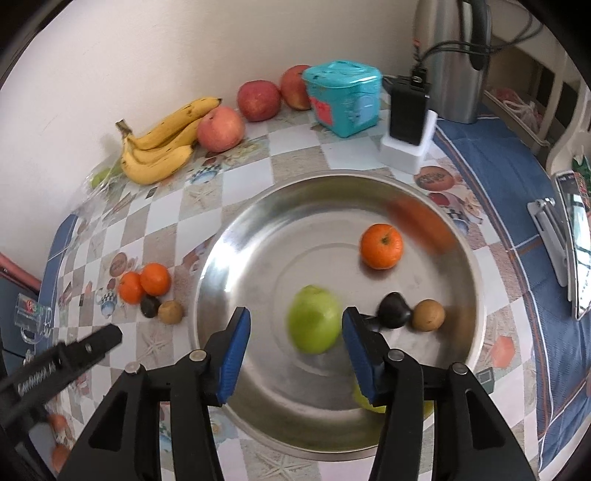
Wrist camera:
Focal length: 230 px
Estimate the distance from the camera to point (410, 299). Report lengths in centimetres. Format: JSON

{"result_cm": 16.5}

Compute the norm of the vector from point (410, 299) to point (379, 281). Report lengths in centimetres. Format: JSON

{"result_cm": 3.0}

What's the depth to point (132, 188) (centimetres)? Format: JSON

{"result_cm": 35.6}

How far into the scene is point (209, 273), counting from the camera (centimetres)? Format: JSON

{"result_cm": 18.8}

Give me the depth of point (318, 360). Report lengths in centimetres. Format: JSON

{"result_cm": 16.4}

Give me the depth of point (379, 281). Report lengths in centimetres. Format: JSON

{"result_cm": 17.9}

How far is point (318, 360) located from point (209, 273) (centimetres)? Format: JSON

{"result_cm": 11.7}

